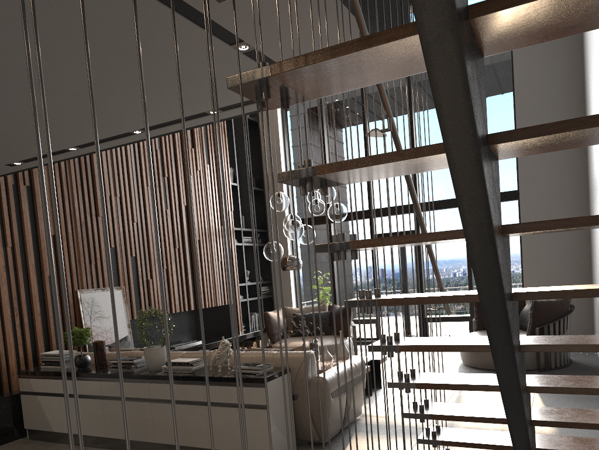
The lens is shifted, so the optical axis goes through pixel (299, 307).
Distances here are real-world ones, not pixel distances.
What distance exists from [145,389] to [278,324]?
3.15 meters

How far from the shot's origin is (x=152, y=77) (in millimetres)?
2976

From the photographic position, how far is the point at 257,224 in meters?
10.4

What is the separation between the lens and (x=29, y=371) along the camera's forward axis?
5023mm

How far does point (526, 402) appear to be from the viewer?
2.18m

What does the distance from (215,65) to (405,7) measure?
48.0 inches

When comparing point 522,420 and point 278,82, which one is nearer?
point 278,82

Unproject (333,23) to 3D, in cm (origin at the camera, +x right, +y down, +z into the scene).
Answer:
(16, -139, 249)

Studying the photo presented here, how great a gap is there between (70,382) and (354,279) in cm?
621

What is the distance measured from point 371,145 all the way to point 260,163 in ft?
7.41

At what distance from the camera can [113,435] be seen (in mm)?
4571

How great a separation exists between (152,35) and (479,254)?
6.47 ft

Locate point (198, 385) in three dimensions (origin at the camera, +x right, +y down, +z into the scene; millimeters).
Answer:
(-809, 610, 4079)

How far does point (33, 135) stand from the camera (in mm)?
3880

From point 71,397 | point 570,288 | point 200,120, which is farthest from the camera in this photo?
point 71,397

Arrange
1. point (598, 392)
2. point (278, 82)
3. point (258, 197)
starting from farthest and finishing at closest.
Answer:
point (258, 197), point (598, 392), point (278, 82)

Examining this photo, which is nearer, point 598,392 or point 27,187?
point 598,392

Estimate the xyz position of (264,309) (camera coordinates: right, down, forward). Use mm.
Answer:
(-718, 24, 10570)

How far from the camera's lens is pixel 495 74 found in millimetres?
8467

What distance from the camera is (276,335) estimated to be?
7989 mm

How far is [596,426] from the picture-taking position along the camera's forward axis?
234 cm

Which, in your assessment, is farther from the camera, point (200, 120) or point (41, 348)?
point (41, 348)

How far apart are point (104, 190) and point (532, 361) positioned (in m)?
5.80
